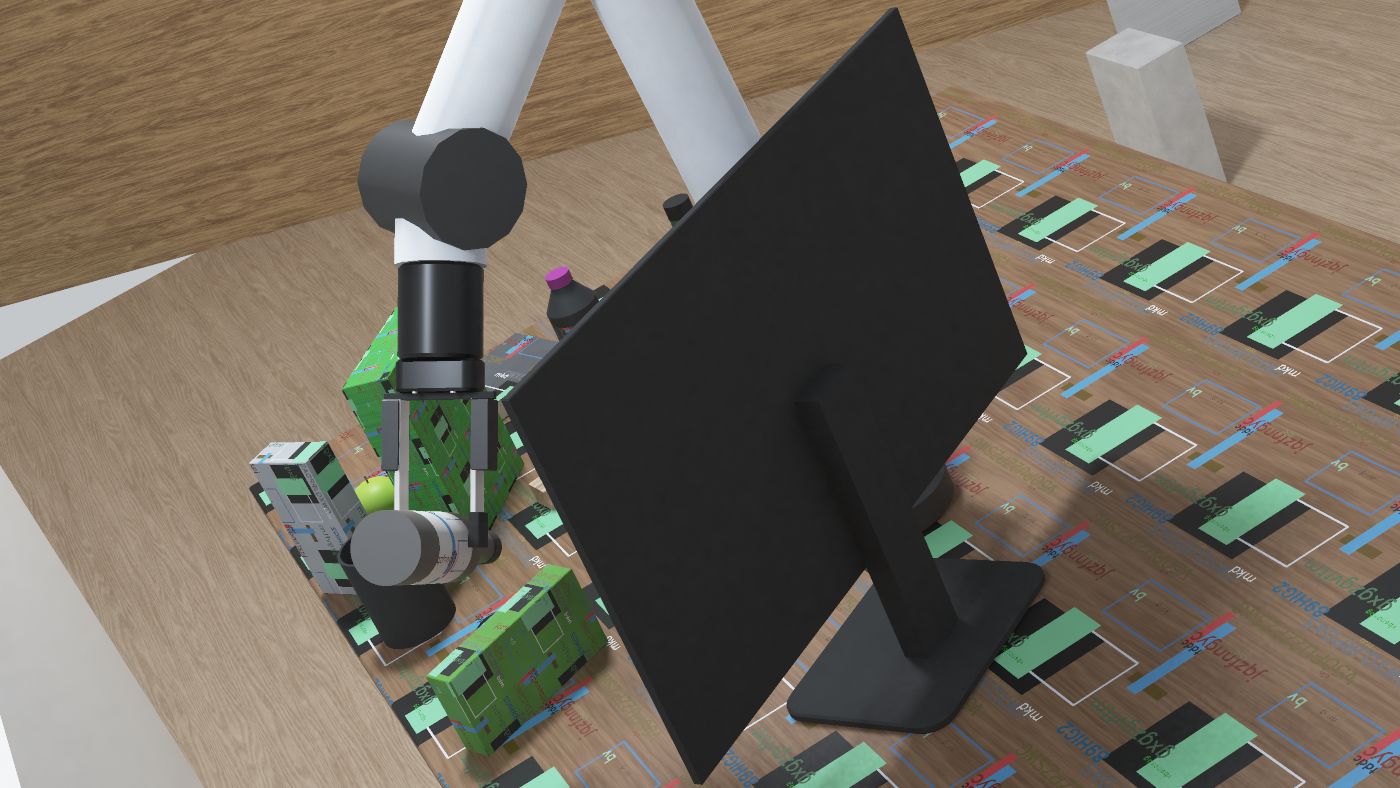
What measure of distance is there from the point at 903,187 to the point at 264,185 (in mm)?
4836

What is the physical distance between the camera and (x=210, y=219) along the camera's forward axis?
6673 mm

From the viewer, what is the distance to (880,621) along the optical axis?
2.02 meters

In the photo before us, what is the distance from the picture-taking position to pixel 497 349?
9.235 ft

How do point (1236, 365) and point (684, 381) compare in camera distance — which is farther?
point (1236, 365)

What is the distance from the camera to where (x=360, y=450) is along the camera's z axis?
109.41 inches

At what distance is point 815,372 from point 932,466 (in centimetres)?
18.9

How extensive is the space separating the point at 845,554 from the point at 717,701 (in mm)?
200

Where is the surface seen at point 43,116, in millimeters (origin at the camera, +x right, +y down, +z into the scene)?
(-1915, -809, 6611)

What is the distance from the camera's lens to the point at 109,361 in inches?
245.85

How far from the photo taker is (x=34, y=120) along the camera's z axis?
21.741 feet

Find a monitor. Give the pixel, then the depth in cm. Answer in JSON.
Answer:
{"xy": [791, 423], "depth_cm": 183.7}

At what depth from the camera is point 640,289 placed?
1.70 meters

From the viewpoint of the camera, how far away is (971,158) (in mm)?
2811

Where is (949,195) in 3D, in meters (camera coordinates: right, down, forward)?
(0.222, -0.177, 2.019)

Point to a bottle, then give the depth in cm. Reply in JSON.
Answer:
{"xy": [417, 548], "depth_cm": 178.0}

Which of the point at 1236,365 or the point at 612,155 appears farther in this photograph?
the point at 612,155

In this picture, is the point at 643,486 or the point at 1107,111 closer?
the point at 643,486

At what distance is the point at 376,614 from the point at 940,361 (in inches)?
26.47
